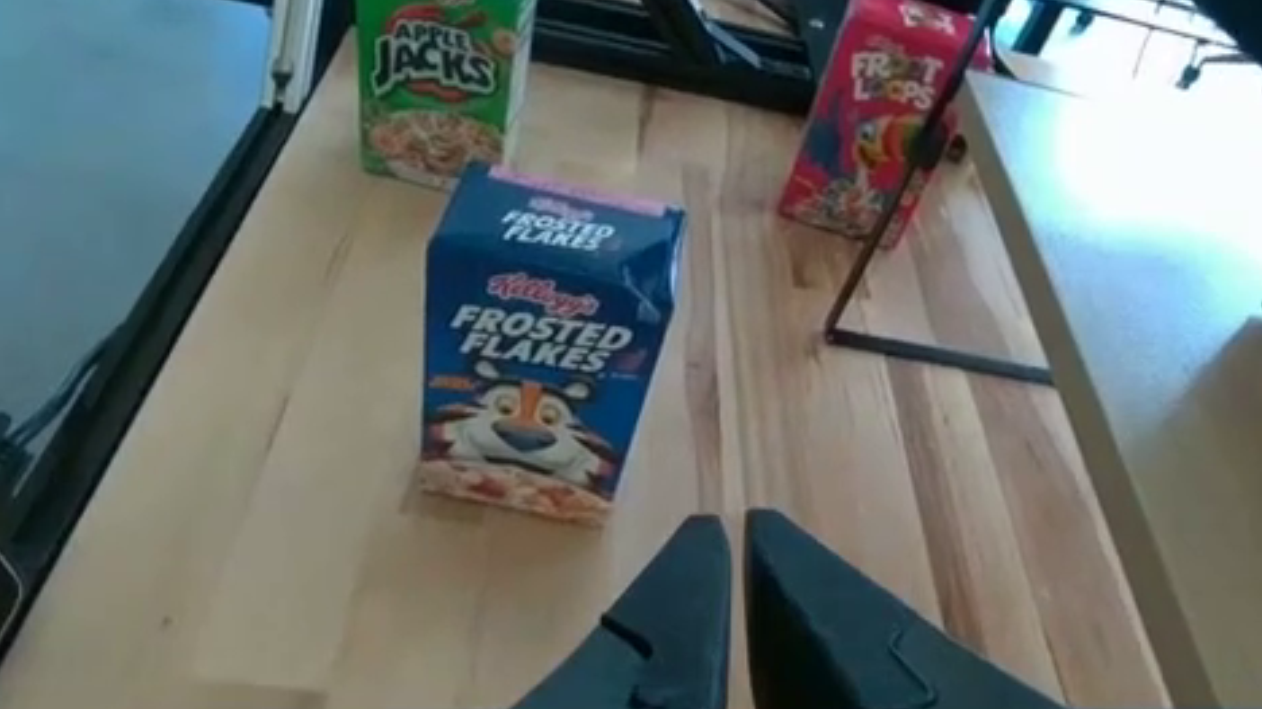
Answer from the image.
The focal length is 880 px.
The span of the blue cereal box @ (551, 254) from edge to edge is 7.1 cm.
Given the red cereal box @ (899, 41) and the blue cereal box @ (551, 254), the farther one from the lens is the red cereal box.
